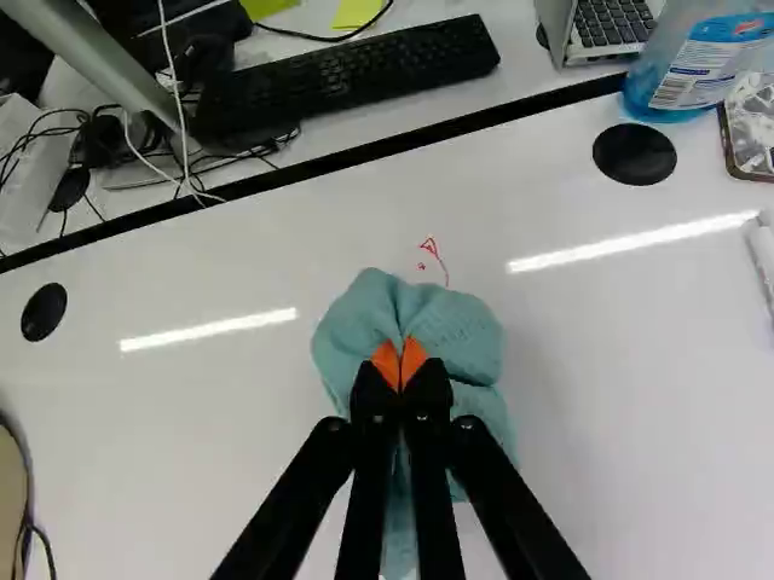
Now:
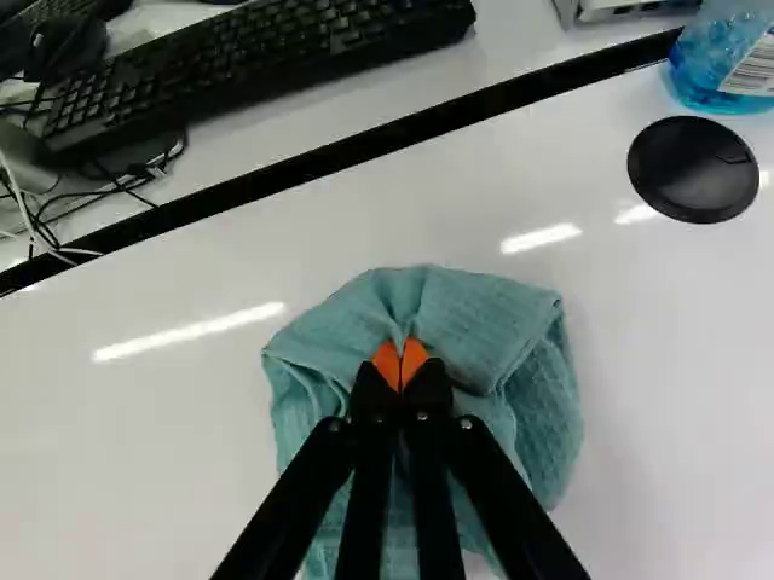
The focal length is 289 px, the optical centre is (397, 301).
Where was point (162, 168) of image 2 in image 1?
[285, 144]
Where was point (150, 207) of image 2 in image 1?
[274, 169]
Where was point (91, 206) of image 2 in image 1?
[230, 165]
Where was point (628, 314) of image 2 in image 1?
[589, 237]
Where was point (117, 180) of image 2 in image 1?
[252, 149]
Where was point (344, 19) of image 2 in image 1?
[415, 57]
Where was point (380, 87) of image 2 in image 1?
[434, 100]
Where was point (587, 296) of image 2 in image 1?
[564, 226]
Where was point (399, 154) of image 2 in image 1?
[446, 141]
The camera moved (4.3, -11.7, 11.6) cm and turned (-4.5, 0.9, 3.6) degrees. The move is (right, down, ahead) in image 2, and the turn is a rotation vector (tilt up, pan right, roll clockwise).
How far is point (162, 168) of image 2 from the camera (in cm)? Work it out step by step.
Match in image 1: (285, 144)
Lens distortion: small
Corrected for the turn = (285, 144) rotated by (4.5, -0.9, -3.6) degrees = (263, 120)
Parallax in x = 263 - 162 = 101 px
Pixels from centre = 263 - 397 = -134 px
Depth = (focal length * move right - pixels from centre * move ahead) / parallax = (289 * 4.3 - (-134) * 11.6) / 101 = (1242.7 - (-1554.4)) / 101 = 2797.1 / 101 = 27.7 cm
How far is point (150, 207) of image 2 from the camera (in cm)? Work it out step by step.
Match in image 1: (274, 169)
Lens distortion: small
Corrected for the turn = (274, 169) rotated by (4.5, -0.9, -3.6) degrees = (254, 148)
Parallax in x = 254 - 150 = 104 px
Pixels from centre = 254 - 397 = -143 px
Depth = (focal length * move right - pixels from centre * move ahead) / parallax = (289 * 4.3 - (-143) * 11.6) / 104 = (1242.7 - (-1658.8)) / 104 = 2901.5 / 104 = 27.9 cm
